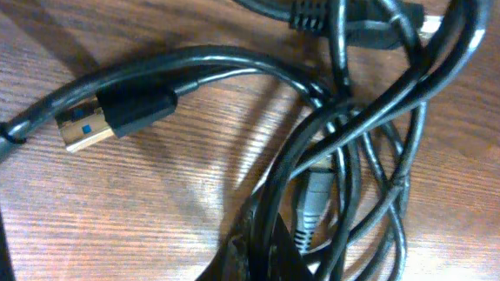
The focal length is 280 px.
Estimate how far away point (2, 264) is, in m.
0.070
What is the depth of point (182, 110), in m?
0.099
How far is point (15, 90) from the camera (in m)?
0.081
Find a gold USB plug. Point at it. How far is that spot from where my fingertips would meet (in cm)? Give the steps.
Where the fingertips would meet: at (261, 225), depth ~ 9.5 cm
Gold USB plug: at (84, 129), depth ~ 8.4 cm
Forward = object depth - fingertip depth = 8.4 - 9.5 = -1.1 cm
Right of the fingertips ~ -5.3 cm
Down from the fingertips ~ -3.3 cm
Total distance = sqrt(forward**2 + right**2 + down**2) = sqrt((-1.1)**2 + (-5.3)**2 + (-3.3)**2) = 6.3 cm
